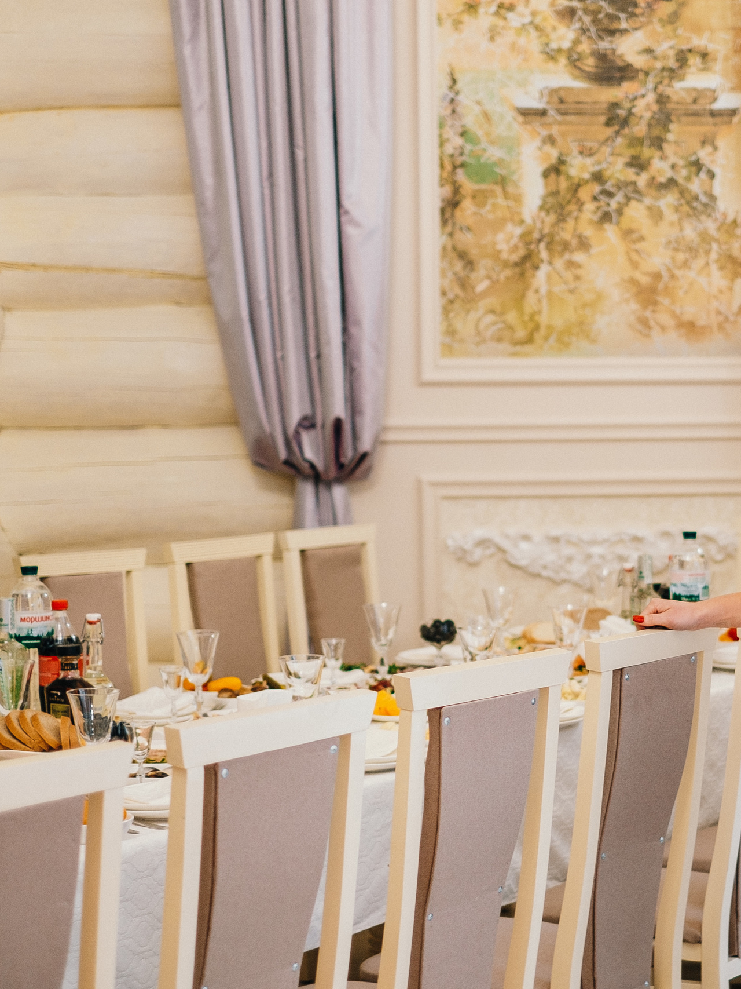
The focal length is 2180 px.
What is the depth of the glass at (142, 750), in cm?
361.6
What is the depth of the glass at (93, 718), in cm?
404.5
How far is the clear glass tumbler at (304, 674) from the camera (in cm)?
450.5
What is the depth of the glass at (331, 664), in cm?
470.2
